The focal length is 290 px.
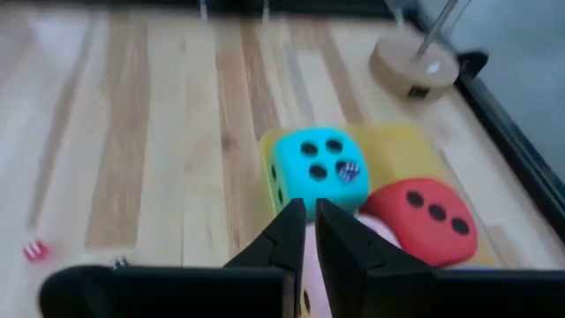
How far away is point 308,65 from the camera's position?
46.7 centimetres

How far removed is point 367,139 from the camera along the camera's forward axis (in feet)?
1.095

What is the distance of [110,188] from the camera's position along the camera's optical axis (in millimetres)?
304

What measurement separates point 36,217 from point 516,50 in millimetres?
3056

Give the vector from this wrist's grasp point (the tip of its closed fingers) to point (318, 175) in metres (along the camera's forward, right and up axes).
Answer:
(0.146, 0.018, 0.006)

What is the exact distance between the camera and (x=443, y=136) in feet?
1.399

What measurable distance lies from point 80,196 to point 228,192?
0.489 feet

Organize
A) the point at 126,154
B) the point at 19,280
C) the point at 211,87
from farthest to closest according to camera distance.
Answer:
the point at 211,87, the point at 126,154, the point at 19,280

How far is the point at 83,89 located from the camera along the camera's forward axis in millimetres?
371

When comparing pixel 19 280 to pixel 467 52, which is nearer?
pixel 19 280

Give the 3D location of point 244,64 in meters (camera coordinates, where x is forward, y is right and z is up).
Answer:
(0.446, -0.064, 0.150)

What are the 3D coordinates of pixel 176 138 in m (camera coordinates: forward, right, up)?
(0.351, -0.133, 0.028)

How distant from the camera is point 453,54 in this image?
0.502 meters

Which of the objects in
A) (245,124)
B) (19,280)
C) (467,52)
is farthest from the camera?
(467,52)

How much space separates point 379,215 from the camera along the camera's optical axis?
0.262 meters

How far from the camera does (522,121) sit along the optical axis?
1.813m

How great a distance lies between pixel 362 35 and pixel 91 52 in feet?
1.478

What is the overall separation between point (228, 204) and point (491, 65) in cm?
251.7

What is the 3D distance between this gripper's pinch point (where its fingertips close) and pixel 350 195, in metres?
0.151

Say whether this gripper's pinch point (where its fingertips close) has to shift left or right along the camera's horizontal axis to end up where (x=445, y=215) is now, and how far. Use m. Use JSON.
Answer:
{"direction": "right", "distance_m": 0.130}

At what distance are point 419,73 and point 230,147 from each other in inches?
12.39

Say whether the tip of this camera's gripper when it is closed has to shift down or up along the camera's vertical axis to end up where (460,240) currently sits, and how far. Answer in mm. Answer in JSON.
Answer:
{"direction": "down", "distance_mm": 48}

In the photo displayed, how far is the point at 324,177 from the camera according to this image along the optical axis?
0.254m

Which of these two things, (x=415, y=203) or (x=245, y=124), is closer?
(x=415, y=203)

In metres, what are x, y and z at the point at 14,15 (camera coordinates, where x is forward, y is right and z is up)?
(0.426, -0.401, 0.215)

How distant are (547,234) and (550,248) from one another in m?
0.019
